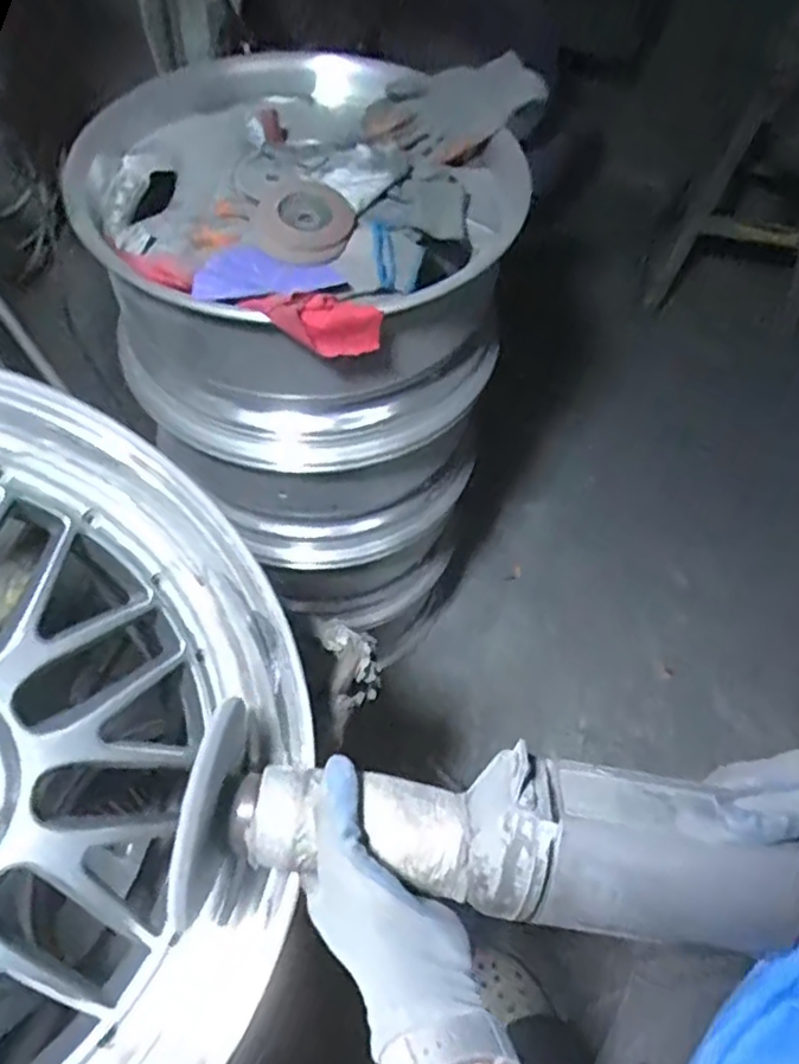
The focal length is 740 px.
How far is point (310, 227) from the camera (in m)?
0.758
